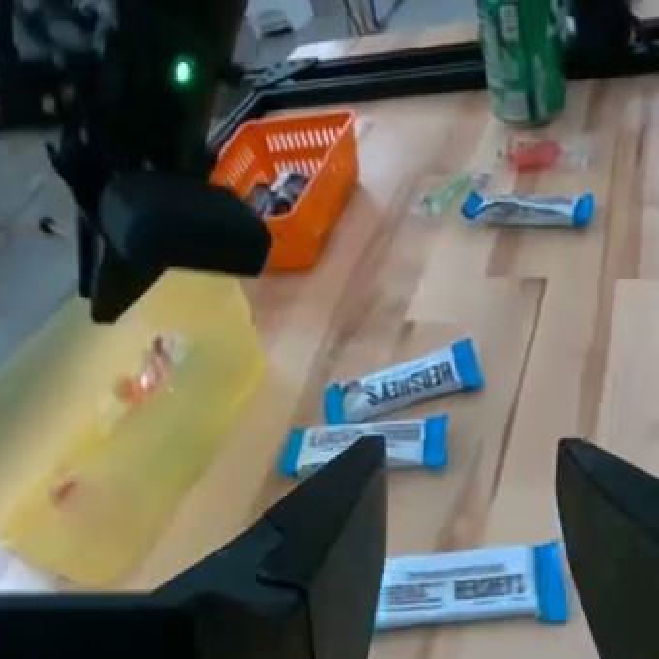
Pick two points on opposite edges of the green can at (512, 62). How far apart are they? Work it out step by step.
Actual span: about 6.1 cm
Opposite edges: (485, 62), (561, 62)
Span in the image = 561 - 485 = 76 px
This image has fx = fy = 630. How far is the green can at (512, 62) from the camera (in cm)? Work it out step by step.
Distance = focal length * actual span / span in the image = 630 * 6.1 / 76 = 50.6 cm
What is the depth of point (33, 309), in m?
2.21
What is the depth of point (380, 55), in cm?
68.9
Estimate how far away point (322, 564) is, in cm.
6.2
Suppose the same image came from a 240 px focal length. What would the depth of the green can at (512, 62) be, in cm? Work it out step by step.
Distance = focal length * actual span / span in the image = 240 * 6.1 / 76 = 19.3 cm
